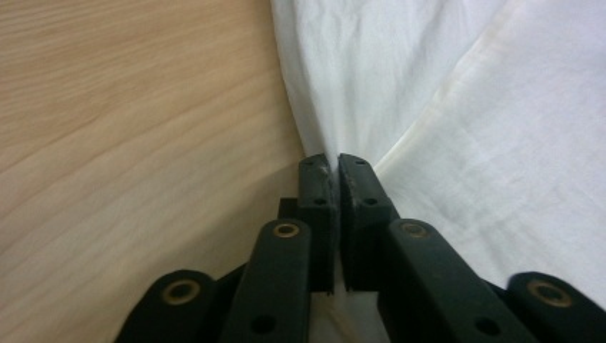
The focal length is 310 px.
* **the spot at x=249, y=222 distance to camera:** 12 cm
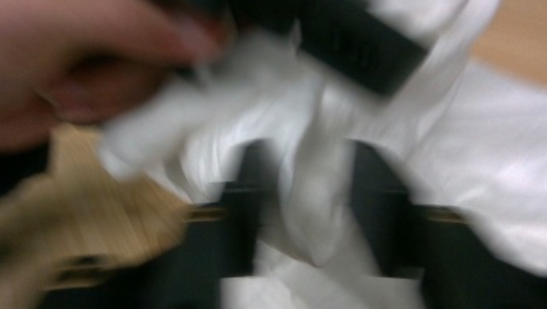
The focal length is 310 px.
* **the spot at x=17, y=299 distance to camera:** 20 cm
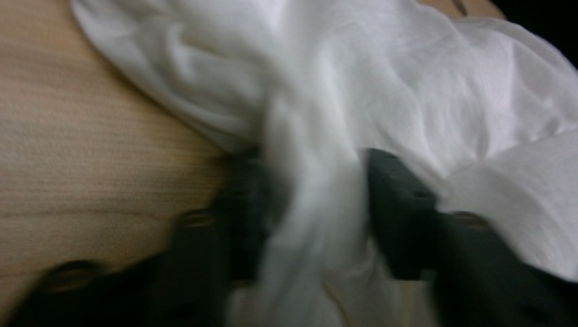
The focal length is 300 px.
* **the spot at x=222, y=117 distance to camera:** 9 cm
